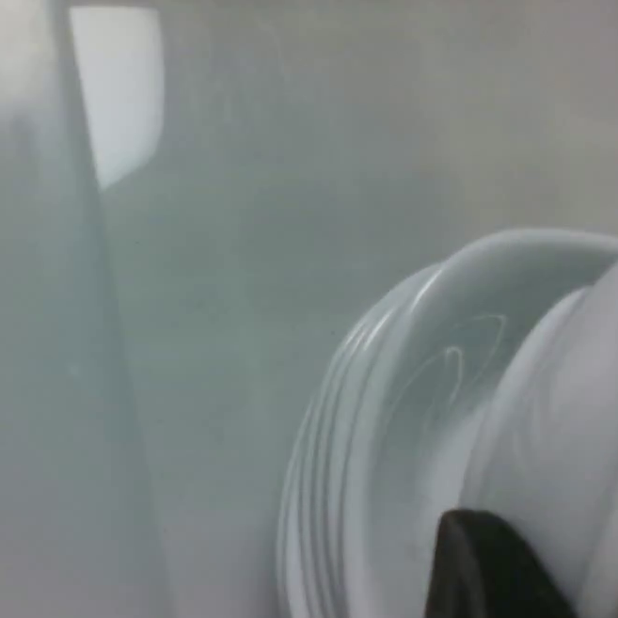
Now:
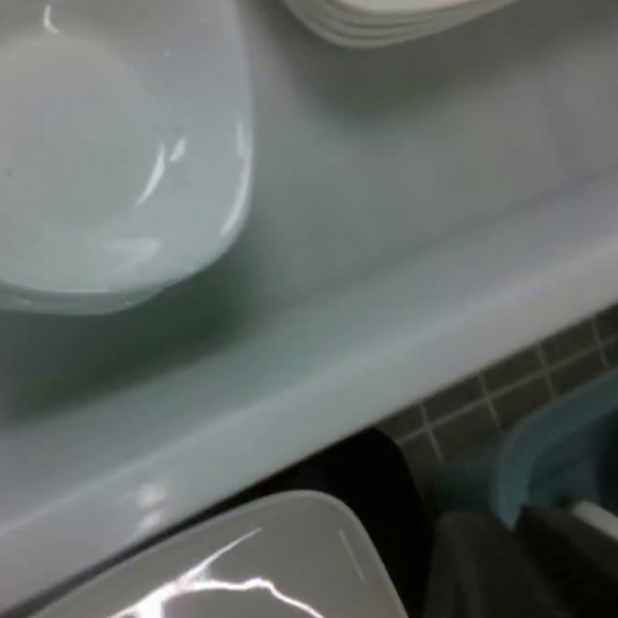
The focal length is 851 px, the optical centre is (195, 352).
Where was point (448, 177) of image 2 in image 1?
out of view
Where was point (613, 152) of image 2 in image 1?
out of view
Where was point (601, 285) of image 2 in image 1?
out of view
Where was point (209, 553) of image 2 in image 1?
out of view
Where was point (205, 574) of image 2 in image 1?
out of view
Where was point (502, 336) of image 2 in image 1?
out of view
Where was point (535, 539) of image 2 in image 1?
on the gripper
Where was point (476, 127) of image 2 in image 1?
out of view
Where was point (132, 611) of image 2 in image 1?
out of view
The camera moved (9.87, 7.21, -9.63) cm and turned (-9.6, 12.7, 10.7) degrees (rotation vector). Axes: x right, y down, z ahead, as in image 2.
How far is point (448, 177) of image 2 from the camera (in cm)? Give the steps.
In image 1: out of view, so can't triangulate
Depth ≈ 42.2 cm
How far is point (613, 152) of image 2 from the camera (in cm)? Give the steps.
In image 1: out of view, so can't triangulate
Depth ≈ 45.8 cm
